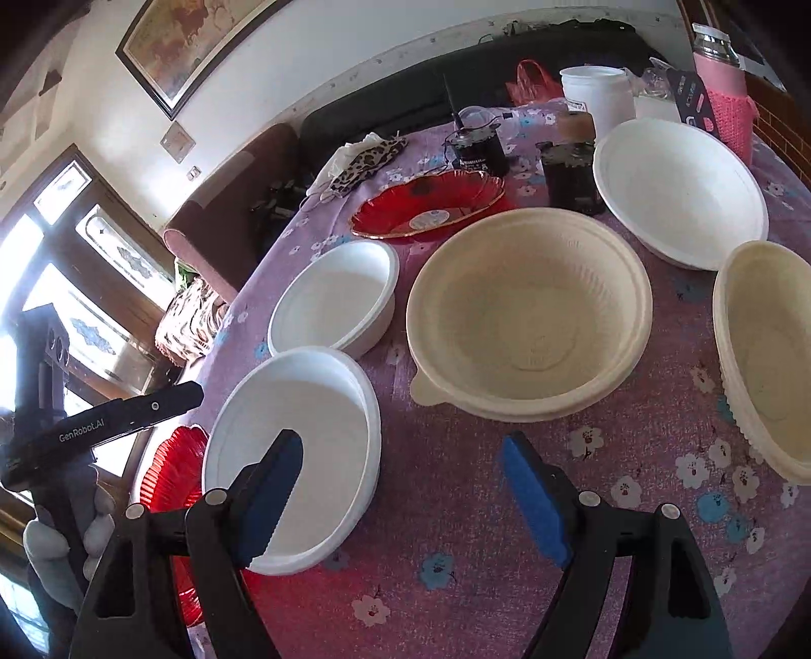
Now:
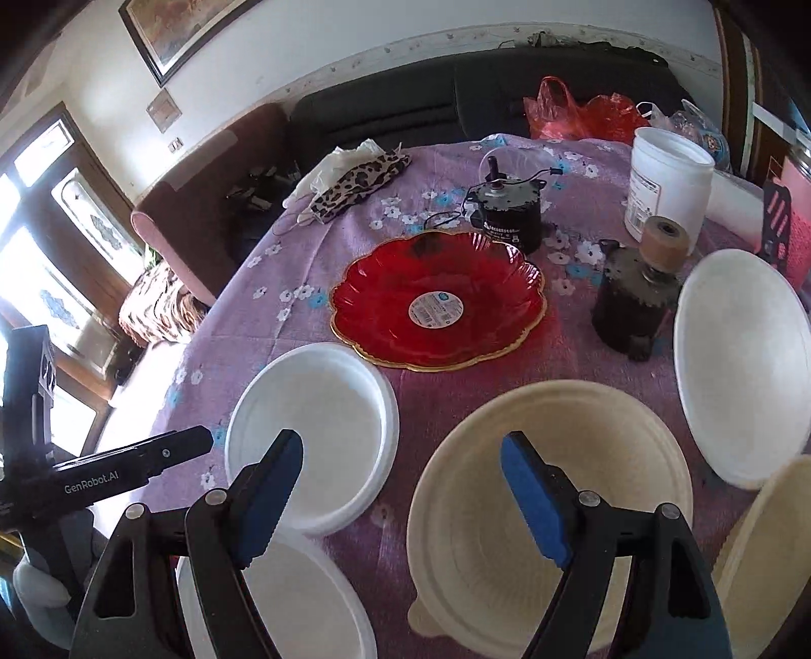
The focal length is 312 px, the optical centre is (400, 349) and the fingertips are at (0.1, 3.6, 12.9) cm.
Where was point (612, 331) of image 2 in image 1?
[562, 202]
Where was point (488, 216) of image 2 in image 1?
[461, 155]
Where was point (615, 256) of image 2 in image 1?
[549, 150]
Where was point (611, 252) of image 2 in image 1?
[545, 149]
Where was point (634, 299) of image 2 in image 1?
[561, 164]
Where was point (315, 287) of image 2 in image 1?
[339, 235]
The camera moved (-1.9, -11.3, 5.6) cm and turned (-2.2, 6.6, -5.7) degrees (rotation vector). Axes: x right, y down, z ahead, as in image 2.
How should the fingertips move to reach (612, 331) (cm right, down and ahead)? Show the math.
Match in image 1: (562, 202)
Lens distortion: too large to triangulate
Depth ≈ 17.8 cm
Right of the camera ≈ 14.6 cm
Down from the camera ≈ -1.2 cm
From the fingertips = (right, down, depth) − fingertips = (14.6, -1.2, 17.8) − (0.1, 3.6, 12.9) = (14.5, -4.8, 4.9) cm
Between the fingers? no
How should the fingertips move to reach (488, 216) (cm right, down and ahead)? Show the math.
Match in image 1: (461, 155)
Lens distortion: too large to triangulate
Depth ≈ 24.1 cm
Right of the camera ≈ 7.5 cm
Down from the camera ≈ -11.3 cm
From the fingertips = (right, down, depth) − fingertips = (7.5, -11.3, 24.1) − (0.1, 3.6, 12.9) = (7.4, -14.9, 11.2) cm
Between the fingers? no
